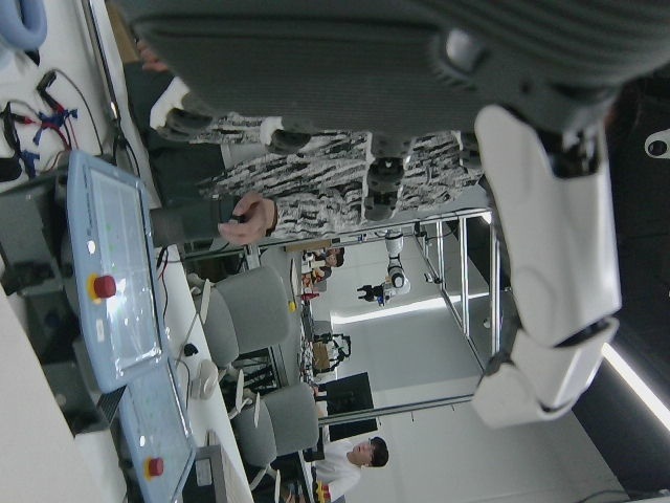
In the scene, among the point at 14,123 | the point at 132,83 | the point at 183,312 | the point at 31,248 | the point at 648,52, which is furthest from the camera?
the point at 183,312

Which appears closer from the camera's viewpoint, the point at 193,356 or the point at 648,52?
the point at 648,52

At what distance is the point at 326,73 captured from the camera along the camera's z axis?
0.082 metres

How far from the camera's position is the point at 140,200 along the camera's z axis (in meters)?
0.781

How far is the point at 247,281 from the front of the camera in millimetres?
2036

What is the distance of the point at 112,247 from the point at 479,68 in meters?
0.658

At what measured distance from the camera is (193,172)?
110.8cm

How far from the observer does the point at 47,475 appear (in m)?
0.476

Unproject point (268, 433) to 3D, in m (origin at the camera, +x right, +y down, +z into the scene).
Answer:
(-0.361, 0.975, 2.566)

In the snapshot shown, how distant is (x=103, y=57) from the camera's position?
894 mm

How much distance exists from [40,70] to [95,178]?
222mm

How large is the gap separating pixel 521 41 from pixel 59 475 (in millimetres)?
590

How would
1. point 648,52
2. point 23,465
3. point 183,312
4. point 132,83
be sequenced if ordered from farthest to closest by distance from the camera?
point 183,312, point 132,83, point 23,465, point 648,52

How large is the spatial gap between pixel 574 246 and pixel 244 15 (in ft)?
0.219

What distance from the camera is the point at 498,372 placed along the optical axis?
0.375 feet

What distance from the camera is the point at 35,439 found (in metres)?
0.466

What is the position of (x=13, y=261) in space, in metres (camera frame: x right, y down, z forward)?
(-0.381, 0.014, 0.569)

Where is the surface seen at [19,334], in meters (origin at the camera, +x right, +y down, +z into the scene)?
(-0.305, 0.082, 0.464)

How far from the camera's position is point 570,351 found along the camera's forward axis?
97 millimetres

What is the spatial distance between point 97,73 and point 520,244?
993 mm

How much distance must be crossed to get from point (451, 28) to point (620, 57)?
0.071ft

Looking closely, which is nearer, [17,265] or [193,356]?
[17,265]

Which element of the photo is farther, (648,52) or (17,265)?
(17,265)
